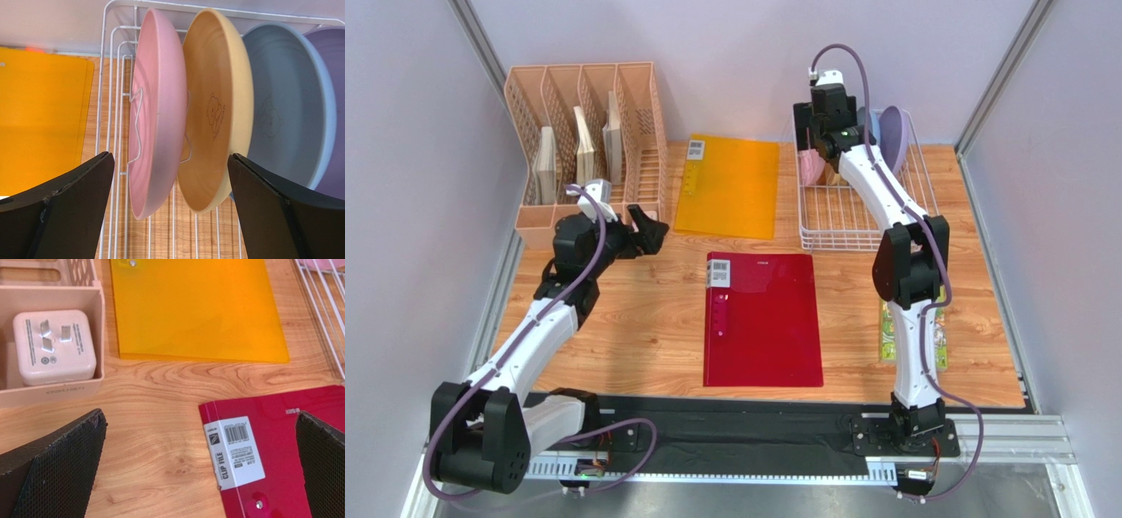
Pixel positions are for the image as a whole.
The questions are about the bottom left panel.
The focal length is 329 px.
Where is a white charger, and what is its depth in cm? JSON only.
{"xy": [55, 347], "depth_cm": 25.7}
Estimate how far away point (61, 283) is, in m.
0.34
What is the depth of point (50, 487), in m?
0.10
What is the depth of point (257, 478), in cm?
35.2
